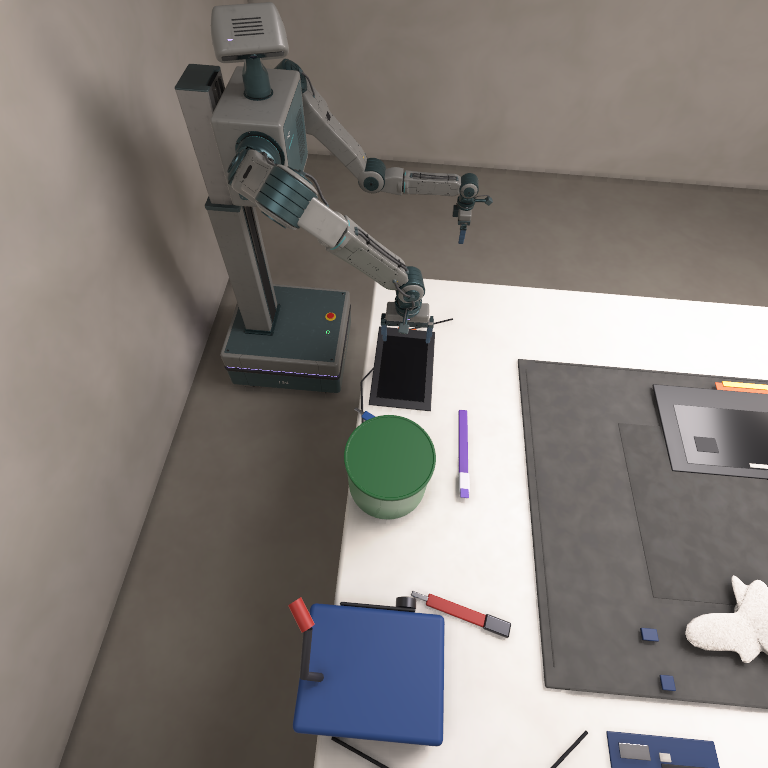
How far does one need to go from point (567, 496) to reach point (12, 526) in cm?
143.3

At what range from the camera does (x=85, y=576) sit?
1.56 meters

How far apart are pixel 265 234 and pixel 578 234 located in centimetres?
189.1

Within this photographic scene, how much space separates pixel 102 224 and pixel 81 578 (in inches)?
44.38

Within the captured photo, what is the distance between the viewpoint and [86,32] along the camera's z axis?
4.421 feet

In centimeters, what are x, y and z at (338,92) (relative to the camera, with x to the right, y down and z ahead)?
(-27.7, -177.4, 291.6)

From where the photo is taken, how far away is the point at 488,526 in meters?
1.21

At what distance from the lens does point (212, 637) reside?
1.71 m

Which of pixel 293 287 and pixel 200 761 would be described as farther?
pixel 293 287

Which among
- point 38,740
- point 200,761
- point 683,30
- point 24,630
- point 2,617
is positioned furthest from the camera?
point 683,30

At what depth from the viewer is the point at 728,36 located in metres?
2.52

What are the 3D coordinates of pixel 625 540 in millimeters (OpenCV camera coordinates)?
(599, 388, 1188)

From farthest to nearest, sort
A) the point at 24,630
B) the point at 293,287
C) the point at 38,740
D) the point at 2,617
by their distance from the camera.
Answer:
the point at 293,287 > the point at 38,740 > the point at 24,630 > the point at 2,617

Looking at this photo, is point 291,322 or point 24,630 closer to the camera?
point 24,630

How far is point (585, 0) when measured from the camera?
2.44m

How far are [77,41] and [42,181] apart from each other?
0.43 metres

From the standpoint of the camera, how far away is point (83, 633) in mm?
1577

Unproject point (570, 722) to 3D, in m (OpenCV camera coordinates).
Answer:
(0.387, 0.702, 0.994)

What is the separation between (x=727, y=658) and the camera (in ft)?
3.47

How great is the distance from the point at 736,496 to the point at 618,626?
499mm

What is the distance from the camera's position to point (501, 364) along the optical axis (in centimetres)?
147.2

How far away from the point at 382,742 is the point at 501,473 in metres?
0.66

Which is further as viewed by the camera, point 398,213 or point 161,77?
point 398,213
